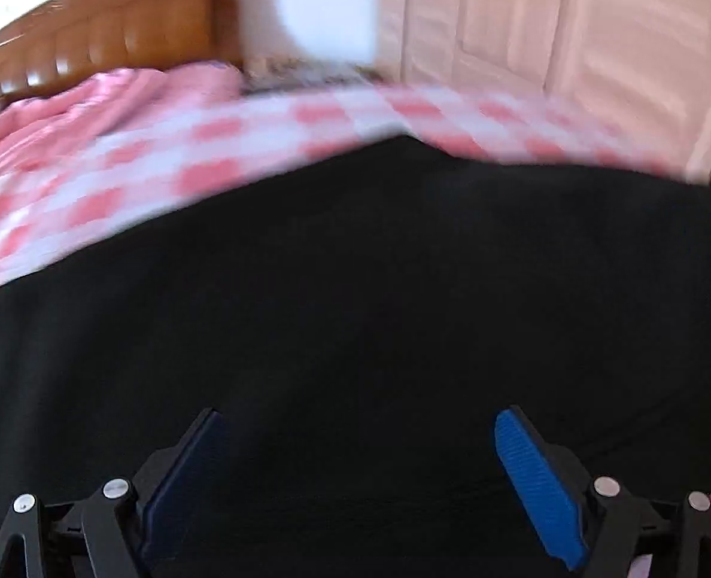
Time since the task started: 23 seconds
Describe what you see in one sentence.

A large piece of black fabric lies on a bed with a red and white checked cover, with pink cloth and a brown padded headboard behind it.

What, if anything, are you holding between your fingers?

I'm not gripping anything, though black fabric lies in front of my fingers.

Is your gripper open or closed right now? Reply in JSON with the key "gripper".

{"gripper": "open"}

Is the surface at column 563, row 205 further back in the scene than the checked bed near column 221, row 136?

no

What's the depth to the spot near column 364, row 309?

The camera is 6.9 inches from the spot near column 364, row 309.

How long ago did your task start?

My task started 23 seconds ago.

